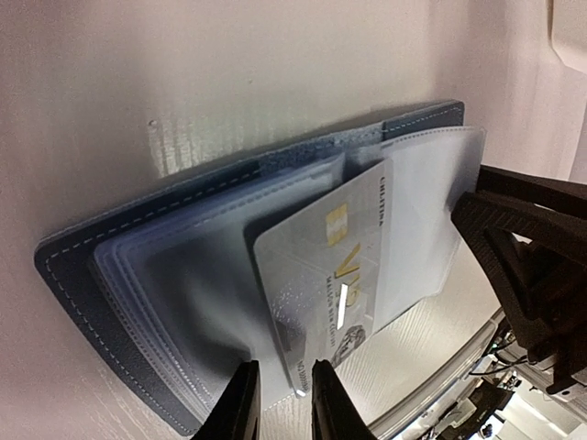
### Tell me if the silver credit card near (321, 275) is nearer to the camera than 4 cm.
No

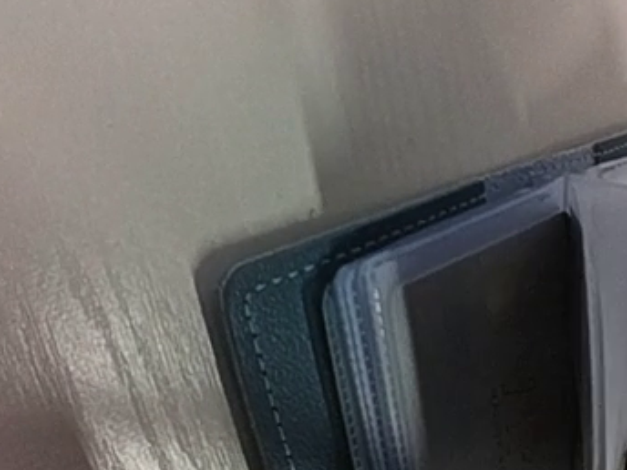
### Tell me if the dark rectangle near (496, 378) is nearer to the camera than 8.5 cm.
No

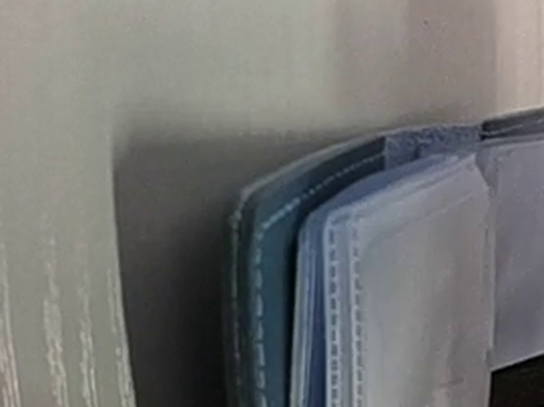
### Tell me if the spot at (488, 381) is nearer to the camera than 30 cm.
Yes

